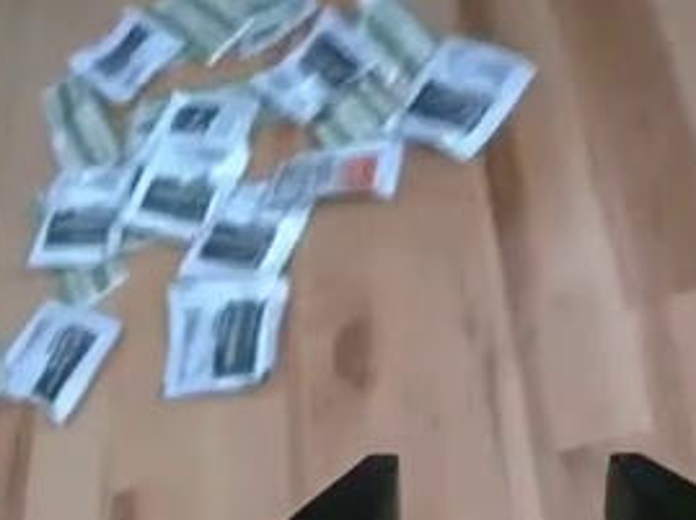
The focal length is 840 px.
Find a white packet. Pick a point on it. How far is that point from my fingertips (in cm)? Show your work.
Where the fingertips would meet: at (515, 480), depth ≈ 10.9 cm
White packet: at (65, 342), depth ≈ 38.7 cm
Forward = object depth - fingertip depth = 38.7 - 10.9 = 27.8 cm
Right of the fingertips ≈ -18.2 cm
Down from the fingertips ≈ -1.6 cm
Straight-line distance = sqrt(forward^2 + right^2 + down^2) = sqrt(27.8^2 + (-18.2)^2 + (-1.6)^2) = 33.3 cm
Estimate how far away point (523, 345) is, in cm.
31.8
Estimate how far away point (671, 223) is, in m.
0.321
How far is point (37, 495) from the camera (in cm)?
35.7
